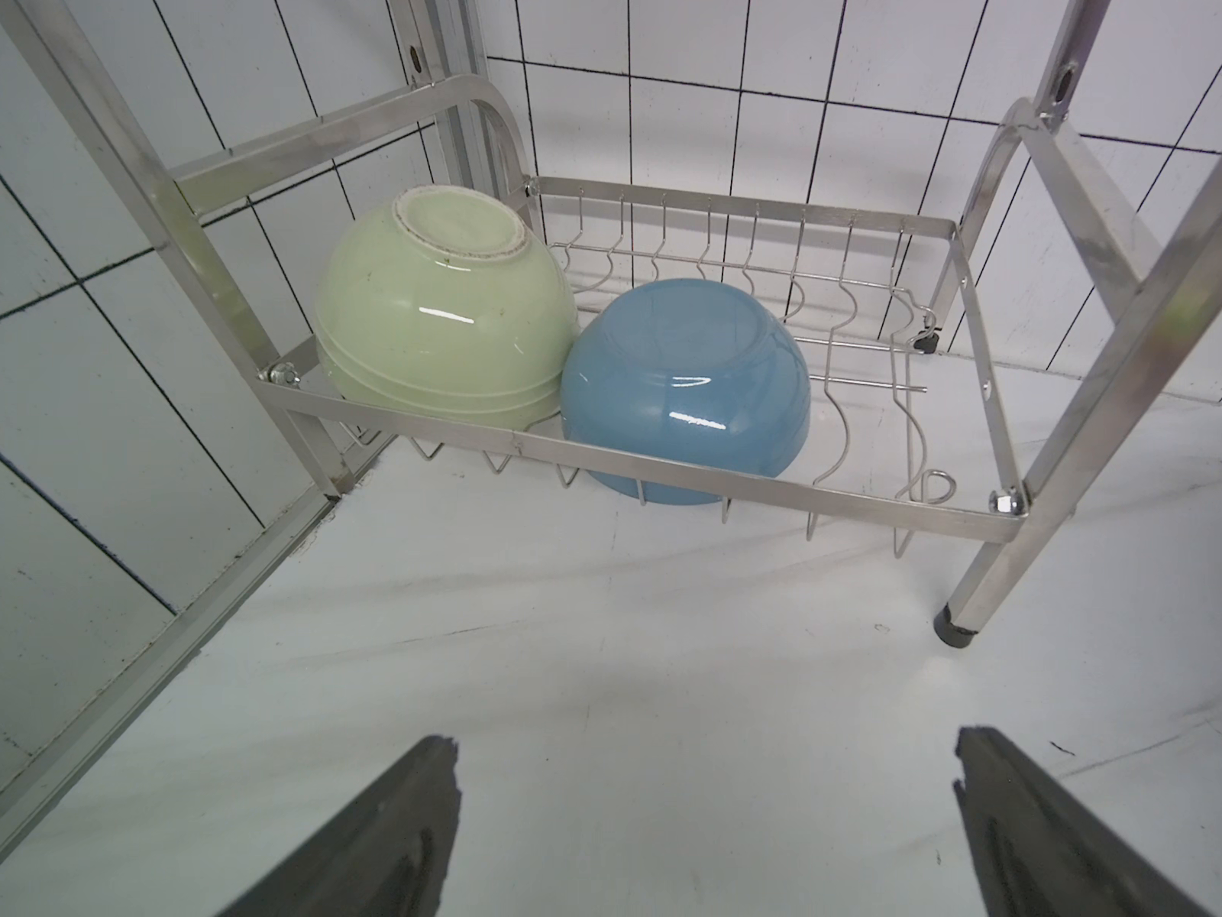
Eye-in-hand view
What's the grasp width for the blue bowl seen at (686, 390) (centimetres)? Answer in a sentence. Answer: Measured across, the blue bowl seen at (686, 390) comes to 9.5 cm.
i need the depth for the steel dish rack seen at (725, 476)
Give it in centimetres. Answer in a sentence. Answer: Relative to the camera, the steel dish rack seen at (725, 476) sits at a depth of 17.6 cm.
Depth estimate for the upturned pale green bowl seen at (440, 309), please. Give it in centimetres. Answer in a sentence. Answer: The upturned pale green bowl seen at (440, 309) lies at roughly 18.4 cm from the camera.
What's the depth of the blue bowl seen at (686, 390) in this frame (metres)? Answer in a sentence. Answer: The blue bowl seen at (686, 390) appears at a camera distance of 0.183 m.
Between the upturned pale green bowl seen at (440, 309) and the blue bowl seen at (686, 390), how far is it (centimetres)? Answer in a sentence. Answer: The segment joining the blue bowl seen at (686, 390) and the upturned pale green bowl seen at (440, 309) has a length of 9.3 cm.
